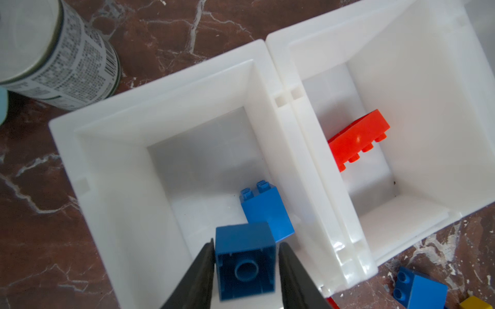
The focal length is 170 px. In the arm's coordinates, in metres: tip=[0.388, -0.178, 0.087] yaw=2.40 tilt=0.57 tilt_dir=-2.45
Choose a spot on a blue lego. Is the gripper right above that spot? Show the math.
Blue lego: at (245, 259)
Spot straight below the gripper: (245, 254)
Gap right in the picture ≈ -0.001 m
Gap up in the picture ≈ -0.001 m
Picture right, in the arm's axes = (cos(yaw), sin(yaw)) = (cos(2.40), sin(2.40)) = (-0.737, 0.675)
Picture up, in the arm's axes = (-sin(yaw), cos(yaw)) = (-0.675, -0.737)
Move = gap right · picture right + gap up · picture up = -0.001 · (-0.737, 0.675) + (-0.001) · (-0.675, -0.737) = (0.001, 0.000) m
New position = tip + move = (0.388, -0.178) + (0.001, 0.000) = (0.389, -0.178) m
Distance to move = √(0.001² + 0.000²) = 0.001 m
Lined up (within 0.02 m)? 0.001 < 0.02, so yes
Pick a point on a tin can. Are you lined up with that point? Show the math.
Tin can: at (54, 53)
Spot straight below the gripper: (245, 254)
Gap right in the picture ≈ -0.118 m
Gap up in the picture ≈ 0.111 m
Picture right, in the arm's axes = (cos(yaw), sin(yaw)) = (cos(2.40), sin(2.40)) = (-0.737, 0.675)
Picture up, in the arm's axes = (-sin(yaw), cos(yaw)) = (-0.675, -0.737)
Move = gap right · picture right + gap up · picture up = -0.118 · (-0.737, 0.675) + 0.111 · (-0.675, -0.737) = (0.012, -0.161) m
New position = tip + move = (0.388, -0.178) + (0.012, -0.161) = (0.400, -0.339) m
Distance to move = √(0.012² + (-0.161)²) = 0.161 m
Lined up (within 0.02 m)? 0.161 ≥ 0.02, so no
